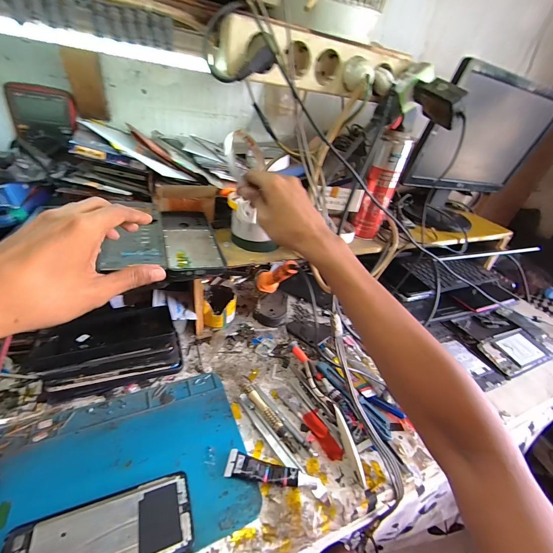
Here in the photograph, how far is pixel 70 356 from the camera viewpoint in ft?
1.184

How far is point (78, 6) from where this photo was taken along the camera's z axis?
27.0 centimetres

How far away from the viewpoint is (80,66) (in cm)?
40.4

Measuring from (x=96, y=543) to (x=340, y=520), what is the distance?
0.246 metres

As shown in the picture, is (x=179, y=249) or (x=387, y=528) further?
(x=387, y=528)

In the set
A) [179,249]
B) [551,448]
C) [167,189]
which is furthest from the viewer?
[551,448]

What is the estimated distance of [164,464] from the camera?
339 millimetres

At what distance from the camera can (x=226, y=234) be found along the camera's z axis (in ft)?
1.731

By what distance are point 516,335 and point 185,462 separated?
0.680m

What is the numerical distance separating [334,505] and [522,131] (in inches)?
38.88

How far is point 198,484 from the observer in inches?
12.75

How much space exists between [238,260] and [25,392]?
1.124 ft

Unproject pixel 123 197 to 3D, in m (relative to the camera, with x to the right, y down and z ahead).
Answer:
(-0.237, -0.122, 0.448)

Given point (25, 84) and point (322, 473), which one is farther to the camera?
point (25, 84)

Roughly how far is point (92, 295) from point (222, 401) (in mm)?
268

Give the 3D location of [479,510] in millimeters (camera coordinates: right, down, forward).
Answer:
(150, 173, 213)

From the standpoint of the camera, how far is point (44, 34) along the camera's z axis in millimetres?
265

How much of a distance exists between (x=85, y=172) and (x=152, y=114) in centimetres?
21.3

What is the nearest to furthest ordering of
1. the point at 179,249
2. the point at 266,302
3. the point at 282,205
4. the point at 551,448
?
1. the point at 282,205
2. the point at 179,249
3. the point at 266,302
4. the point at 551,448

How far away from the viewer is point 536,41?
0.857m

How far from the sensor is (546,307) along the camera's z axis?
103.2 centimetres

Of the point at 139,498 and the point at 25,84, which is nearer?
the point at 139,498

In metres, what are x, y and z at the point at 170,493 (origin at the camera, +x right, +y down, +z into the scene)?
(-0.115, 0.235, 0.312)
